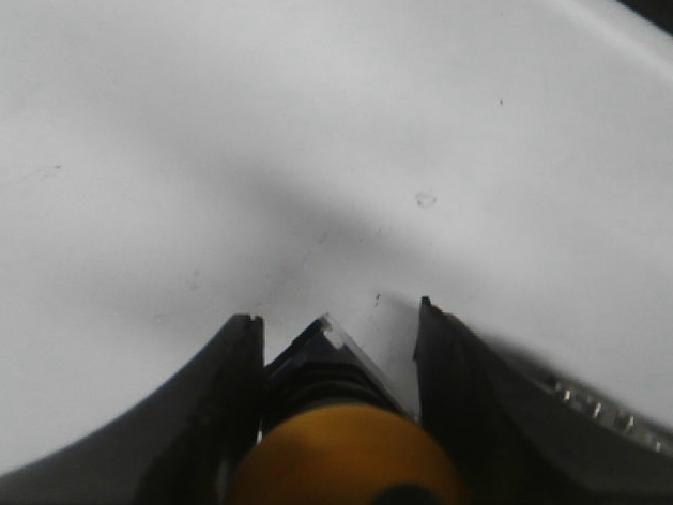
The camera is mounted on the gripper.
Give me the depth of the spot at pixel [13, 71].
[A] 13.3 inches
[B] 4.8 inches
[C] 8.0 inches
[C] 8.0 inches
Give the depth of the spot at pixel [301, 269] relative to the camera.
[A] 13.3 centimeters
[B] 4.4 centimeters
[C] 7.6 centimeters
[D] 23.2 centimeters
[D] 23.2 centimeters
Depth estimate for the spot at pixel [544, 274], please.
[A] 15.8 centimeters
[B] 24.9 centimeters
[B] 24.9 centimeters
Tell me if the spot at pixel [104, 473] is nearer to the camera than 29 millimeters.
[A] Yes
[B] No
[B] No
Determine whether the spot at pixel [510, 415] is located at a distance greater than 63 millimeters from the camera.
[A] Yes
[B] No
[A] Yes
